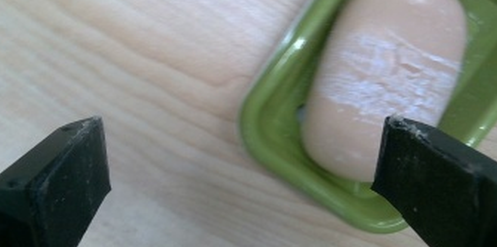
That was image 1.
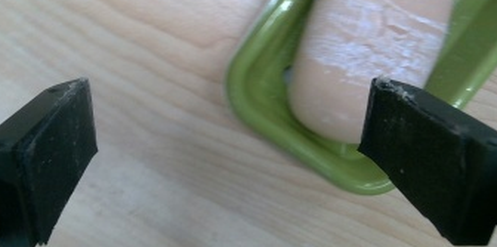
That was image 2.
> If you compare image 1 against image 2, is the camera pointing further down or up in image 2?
down
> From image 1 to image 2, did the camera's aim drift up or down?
down
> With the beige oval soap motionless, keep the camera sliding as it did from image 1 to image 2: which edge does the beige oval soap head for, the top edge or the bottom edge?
the top edge
